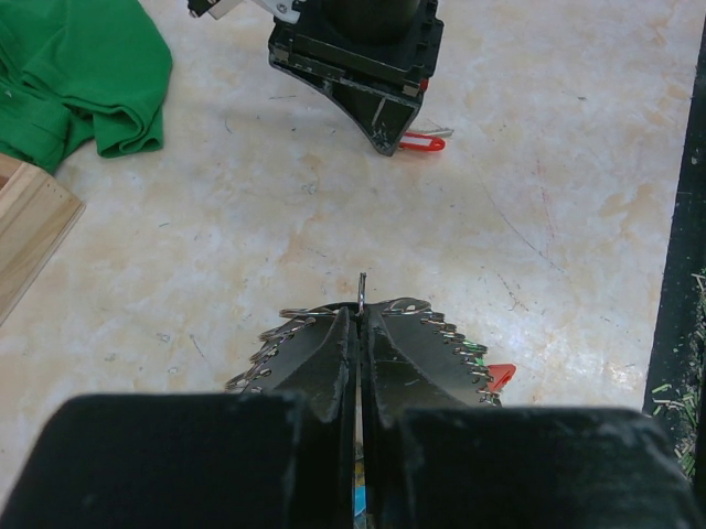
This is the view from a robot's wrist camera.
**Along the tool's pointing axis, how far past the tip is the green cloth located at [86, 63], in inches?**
Projected onto the approach axis, the distance from the fingertips to the green cloth located at [86, 63] comes to 11.6 in.

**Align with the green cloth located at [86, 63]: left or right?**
With respect to the fingers, the green cloth located at [86, 63] is located on the left.

